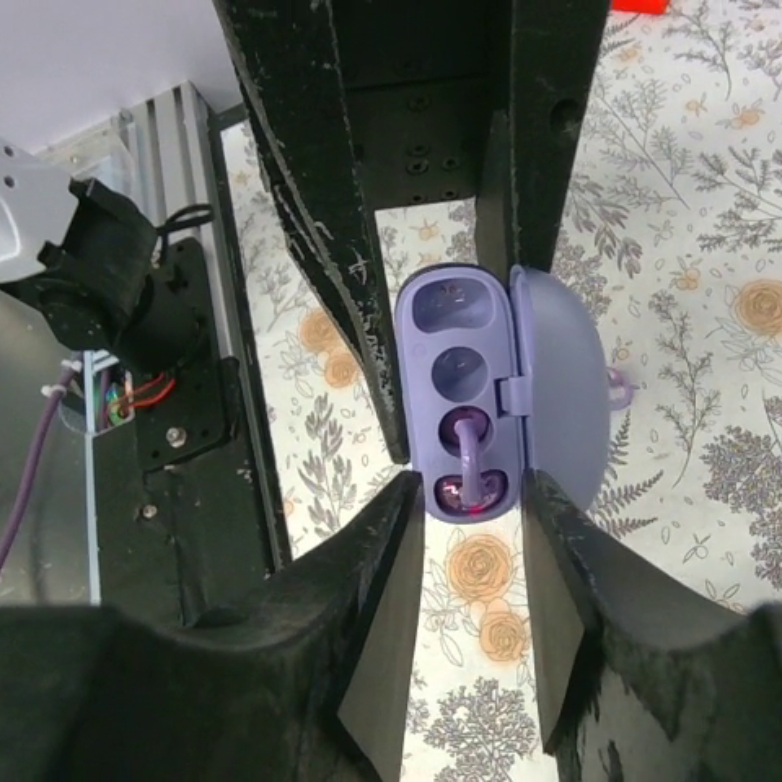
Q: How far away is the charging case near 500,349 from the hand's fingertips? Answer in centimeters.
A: 3.3 cm
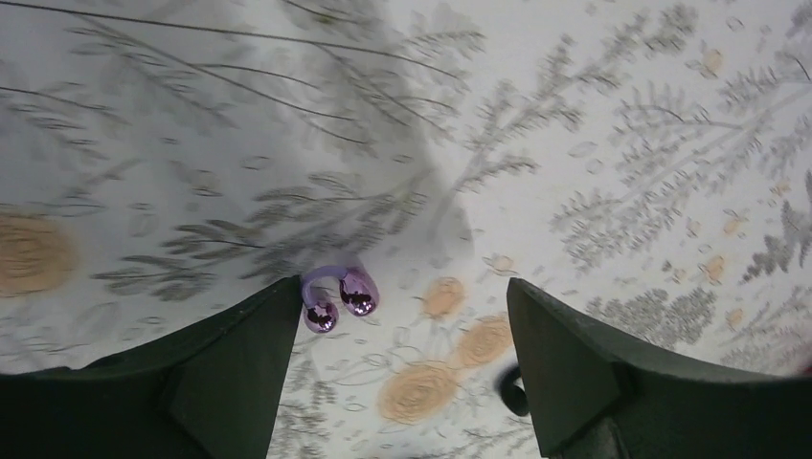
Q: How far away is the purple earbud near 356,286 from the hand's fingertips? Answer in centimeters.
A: 1.9 cm
